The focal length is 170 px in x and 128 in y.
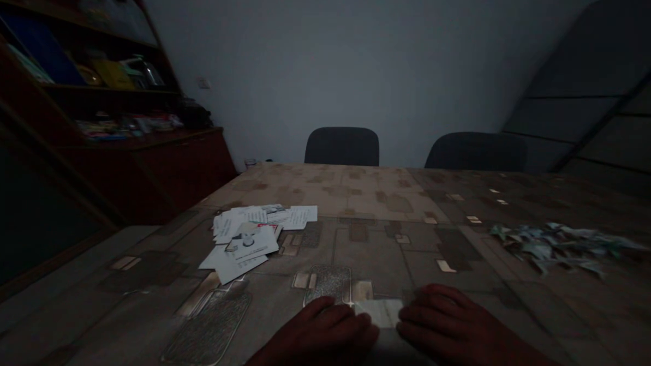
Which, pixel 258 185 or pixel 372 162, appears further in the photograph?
pixel 372 162

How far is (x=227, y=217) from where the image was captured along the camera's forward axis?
0.40m

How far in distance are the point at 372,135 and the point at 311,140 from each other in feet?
1.07

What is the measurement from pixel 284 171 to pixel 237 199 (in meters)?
0.22

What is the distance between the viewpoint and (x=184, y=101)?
1371 millimetres

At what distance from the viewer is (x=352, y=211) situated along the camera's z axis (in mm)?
434

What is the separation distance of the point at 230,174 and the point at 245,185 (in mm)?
867

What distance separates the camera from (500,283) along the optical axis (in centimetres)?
26.1

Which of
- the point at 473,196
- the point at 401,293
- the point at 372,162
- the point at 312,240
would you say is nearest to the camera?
the point at 401,293

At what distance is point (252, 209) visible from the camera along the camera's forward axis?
1.376 ft

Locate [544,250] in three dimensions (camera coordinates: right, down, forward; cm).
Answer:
(39.6, 16.2, 30.2)

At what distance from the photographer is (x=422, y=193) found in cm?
50.6

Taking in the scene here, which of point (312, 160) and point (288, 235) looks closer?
point (288, 235)

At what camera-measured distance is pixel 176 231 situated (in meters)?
0.39

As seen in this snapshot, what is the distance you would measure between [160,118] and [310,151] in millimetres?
1198

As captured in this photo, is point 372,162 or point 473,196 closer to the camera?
point 473,196

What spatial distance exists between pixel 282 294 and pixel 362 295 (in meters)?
0.11

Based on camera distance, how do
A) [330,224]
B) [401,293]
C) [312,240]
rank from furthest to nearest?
[330,224] → [312,240] → [401,293]

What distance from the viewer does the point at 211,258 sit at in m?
0.31

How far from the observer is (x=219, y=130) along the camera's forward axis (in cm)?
157.4

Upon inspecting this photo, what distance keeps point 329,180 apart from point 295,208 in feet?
0.66

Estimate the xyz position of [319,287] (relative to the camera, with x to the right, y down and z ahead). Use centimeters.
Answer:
(-0.8, 20.6, 26.8)

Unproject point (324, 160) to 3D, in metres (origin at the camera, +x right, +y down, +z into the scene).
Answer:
(-0.004, -0.167, 0.939)
